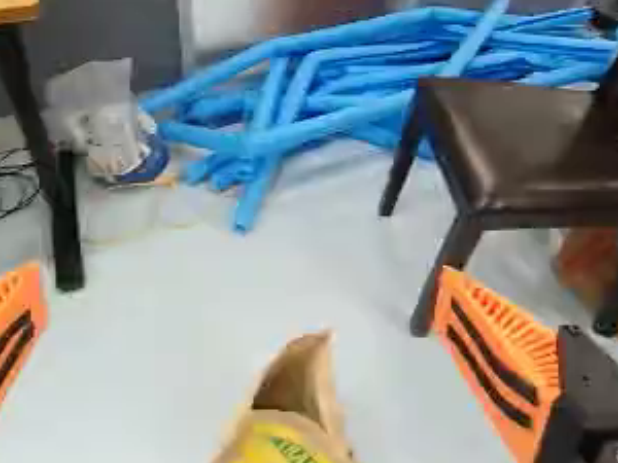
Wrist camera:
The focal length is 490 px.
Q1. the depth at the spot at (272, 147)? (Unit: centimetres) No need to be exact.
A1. It's 128 cm away.

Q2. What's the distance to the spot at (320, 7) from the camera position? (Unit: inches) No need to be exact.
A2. Roughly 63 in.

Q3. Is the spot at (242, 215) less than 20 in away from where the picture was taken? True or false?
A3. False.

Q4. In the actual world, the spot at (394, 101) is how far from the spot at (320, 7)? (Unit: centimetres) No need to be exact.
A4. I get 47 cm.

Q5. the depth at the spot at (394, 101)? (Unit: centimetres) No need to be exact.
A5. Close to 142 cm.

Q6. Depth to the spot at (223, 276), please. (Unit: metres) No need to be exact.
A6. Depth: 1.23 m.

